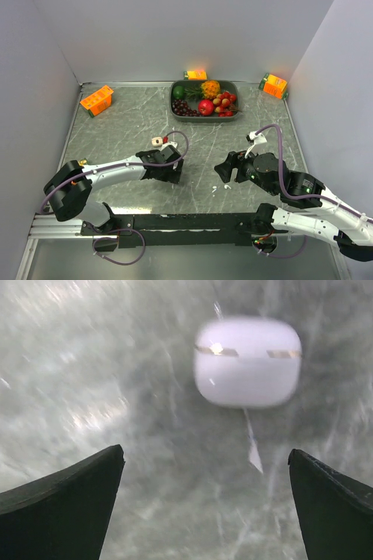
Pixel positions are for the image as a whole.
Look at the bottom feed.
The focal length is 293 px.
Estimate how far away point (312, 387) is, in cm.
17.2
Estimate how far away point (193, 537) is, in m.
0.21
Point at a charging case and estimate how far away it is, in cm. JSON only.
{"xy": [248, 361], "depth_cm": 14.2}
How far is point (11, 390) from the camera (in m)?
0.16
